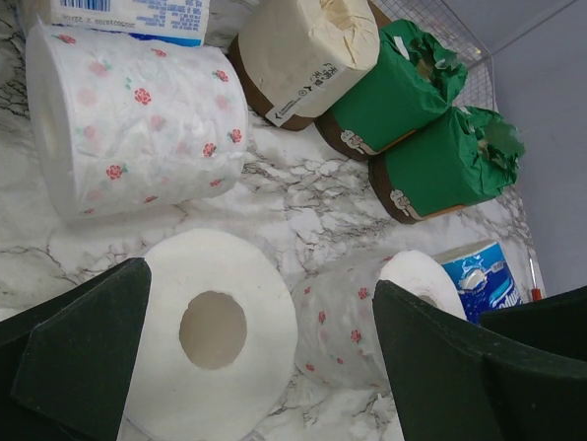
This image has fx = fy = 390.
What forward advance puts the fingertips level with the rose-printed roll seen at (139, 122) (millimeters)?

110

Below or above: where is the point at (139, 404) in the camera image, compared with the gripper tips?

below

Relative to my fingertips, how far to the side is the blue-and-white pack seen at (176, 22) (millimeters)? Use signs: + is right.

-64

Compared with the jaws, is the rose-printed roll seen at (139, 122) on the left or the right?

left

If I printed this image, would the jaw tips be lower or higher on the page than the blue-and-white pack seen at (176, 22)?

lower

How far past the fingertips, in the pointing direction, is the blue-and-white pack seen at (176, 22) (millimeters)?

216

